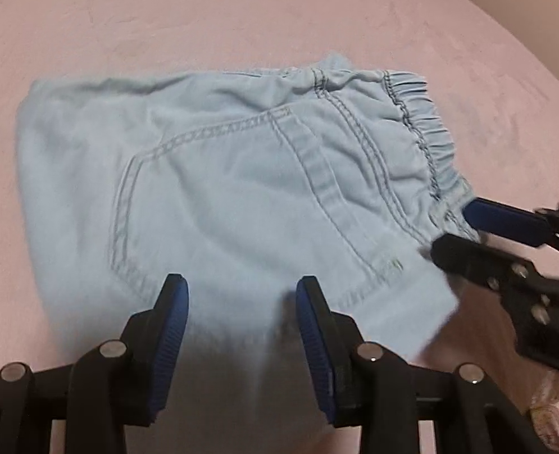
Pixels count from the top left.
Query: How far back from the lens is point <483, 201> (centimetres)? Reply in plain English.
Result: Point <483, 201> has a depth from the camera of 16.4 cm.
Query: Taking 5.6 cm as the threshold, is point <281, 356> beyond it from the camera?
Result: Yes
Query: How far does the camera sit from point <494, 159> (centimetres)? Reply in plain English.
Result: Point <494, 159> sits 24.7 cm from the camera.
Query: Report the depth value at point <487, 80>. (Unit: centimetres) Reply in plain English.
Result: Seen from the camera, point <487, 80> lies at a depth of 33.0 cm.
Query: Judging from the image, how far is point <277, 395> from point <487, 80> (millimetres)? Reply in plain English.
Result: Straight-line distance, point <277, 395> to point <487, 80>: 403 mm.
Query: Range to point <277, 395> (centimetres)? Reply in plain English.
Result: The depth of point <277, 395> is 12.0 cm.
